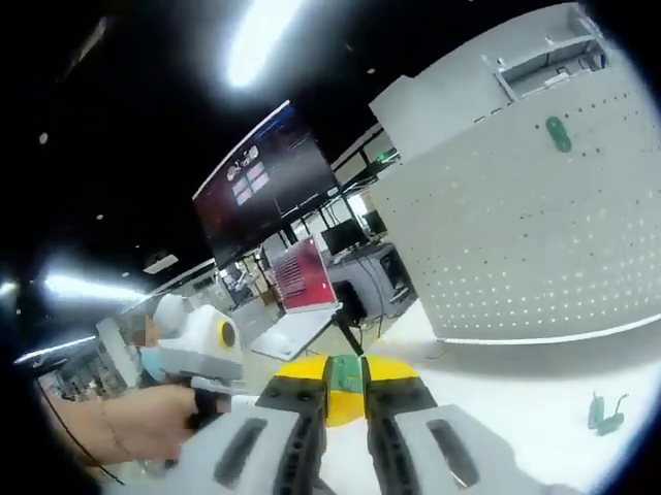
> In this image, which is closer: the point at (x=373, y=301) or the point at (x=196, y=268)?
The point at (x=373, y=301).
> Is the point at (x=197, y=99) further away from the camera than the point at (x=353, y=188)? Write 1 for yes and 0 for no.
0
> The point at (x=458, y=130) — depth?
Around 2.06 m.
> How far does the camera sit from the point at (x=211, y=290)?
Around 4.62 m.
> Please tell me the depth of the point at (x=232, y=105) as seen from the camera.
Around 1.70 m.
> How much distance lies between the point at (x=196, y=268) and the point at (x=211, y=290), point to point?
Around 0.69 m.
